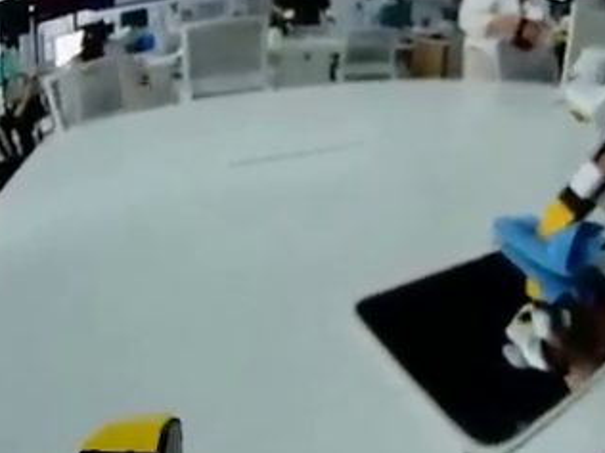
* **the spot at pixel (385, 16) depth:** 3920 mm
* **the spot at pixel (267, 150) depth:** 697 mm
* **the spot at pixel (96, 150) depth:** 824 mm
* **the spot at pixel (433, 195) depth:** 500 mm
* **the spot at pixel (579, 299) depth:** 292 mm
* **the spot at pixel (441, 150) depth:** 665 mm
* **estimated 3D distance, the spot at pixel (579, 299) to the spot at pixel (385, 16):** 4361 mm
